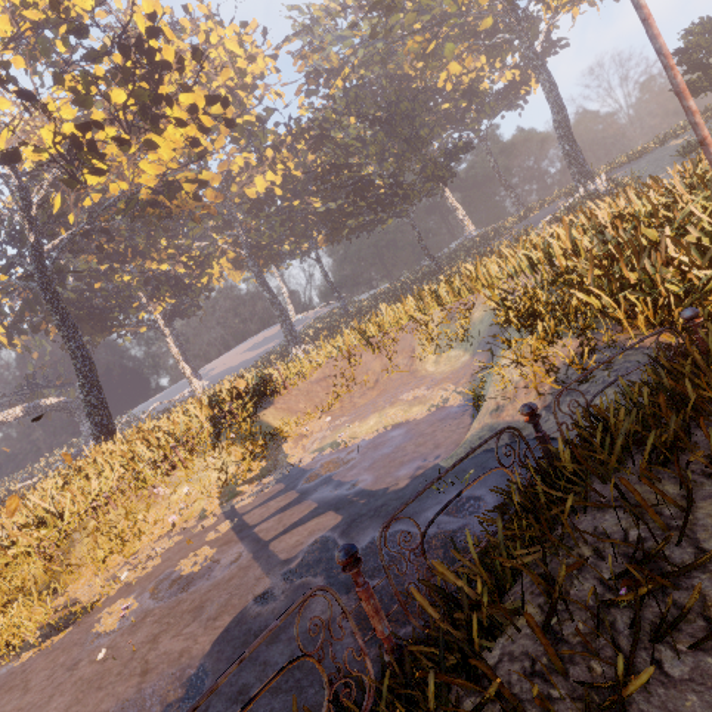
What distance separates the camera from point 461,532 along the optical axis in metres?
5.60

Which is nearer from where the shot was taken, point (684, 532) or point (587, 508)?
point (684, 532)

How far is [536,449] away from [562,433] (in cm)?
274

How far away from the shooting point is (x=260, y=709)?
441 cm

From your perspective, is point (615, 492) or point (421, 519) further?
point (421, 519)

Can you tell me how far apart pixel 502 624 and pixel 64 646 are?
830 centimetres

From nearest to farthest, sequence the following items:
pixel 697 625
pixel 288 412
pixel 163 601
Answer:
pixel 697 625 → pixel 163 601 → pixel 288 412

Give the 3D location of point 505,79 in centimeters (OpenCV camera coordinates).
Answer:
(1511, -2800, 4543)

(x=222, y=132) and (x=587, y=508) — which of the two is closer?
(x=587, y=508)

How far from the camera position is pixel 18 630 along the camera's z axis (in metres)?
9.18

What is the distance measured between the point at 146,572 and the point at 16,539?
18.5 ft

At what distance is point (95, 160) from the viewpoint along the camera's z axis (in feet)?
71.9

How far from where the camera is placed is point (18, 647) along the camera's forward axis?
29.4 ft

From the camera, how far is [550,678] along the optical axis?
2.12 metres

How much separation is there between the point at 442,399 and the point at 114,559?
8618mm

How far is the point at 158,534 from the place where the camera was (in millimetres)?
12148

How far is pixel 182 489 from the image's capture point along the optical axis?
519 inches

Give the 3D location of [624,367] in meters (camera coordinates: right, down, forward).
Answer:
(3.76, 0.13, 6.65)

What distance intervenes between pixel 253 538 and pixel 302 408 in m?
7.17

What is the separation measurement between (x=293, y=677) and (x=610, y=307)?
6.71 metres

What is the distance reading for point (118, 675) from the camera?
624 cm

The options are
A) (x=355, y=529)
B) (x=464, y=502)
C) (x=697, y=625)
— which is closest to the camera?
(x=697, y=625)

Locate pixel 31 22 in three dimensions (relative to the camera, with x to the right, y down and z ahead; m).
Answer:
(-17.95, -18.49, 24.80)
